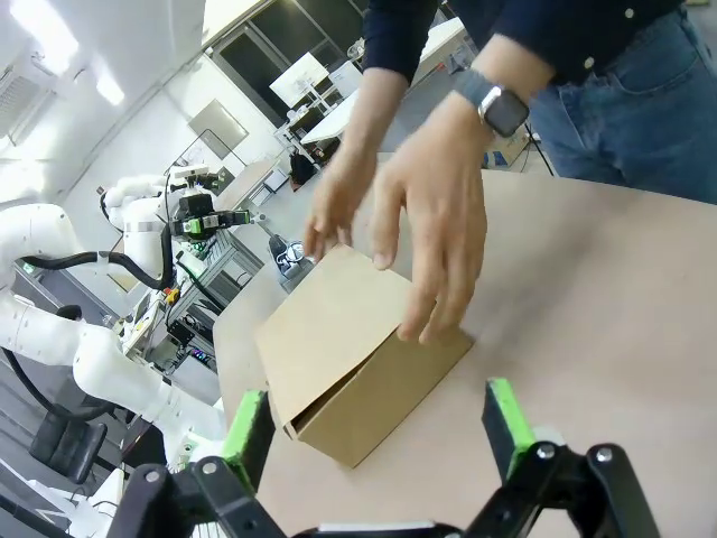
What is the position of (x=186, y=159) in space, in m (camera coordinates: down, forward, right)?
(-1.665, 5.200, -2.430)

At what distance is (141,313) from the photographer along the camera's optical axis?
233.0cm

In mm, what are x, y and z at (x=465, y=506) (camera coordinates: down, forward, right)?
(183, 284, 85)

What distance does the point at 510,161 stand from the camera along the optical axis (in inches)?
87.74

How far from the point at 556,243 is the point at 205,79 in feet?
19.331

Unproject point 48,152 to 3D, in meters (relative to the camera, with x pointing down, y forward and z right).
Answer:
(-1.254, 3.088, -3.114)

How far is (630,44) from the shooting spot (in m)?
0.336

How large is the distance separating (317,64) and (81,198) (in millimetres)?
3721

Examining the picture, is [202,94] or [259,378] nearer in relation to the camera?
[259,378]

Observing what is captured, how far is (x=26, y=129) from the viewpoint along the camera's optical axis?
7.142 ft

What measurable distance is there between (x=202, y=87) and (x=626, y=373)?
19.780ft

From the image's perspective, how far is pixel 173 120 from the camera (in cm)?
499.3

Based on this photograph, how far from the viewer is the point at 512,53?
28.3cm

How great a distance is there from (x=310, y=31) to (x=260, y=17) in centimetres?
80.9

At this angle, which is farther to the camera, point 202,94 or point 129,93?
point 202,94

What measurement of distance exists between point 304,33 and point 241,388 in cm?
610.3

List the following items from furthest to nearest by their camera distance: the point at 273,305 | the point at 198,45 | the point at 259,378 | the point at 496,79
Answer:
the point at 198,45 > the point at 273,305 > the point at 259,378 > the point at 496,79

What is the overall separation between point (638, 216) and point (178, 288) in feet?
7.198

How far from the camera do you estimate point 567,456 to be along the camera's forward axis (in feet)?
0.308

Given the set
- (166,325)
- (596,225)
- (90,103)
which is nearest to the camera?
(596,225)

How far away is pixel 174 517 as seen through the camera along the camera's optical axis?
8.9 centimetres

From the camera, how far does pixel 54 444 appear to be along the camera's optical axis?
6.195ft

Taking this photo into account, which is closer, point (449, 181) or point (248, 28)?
point (449, 181)
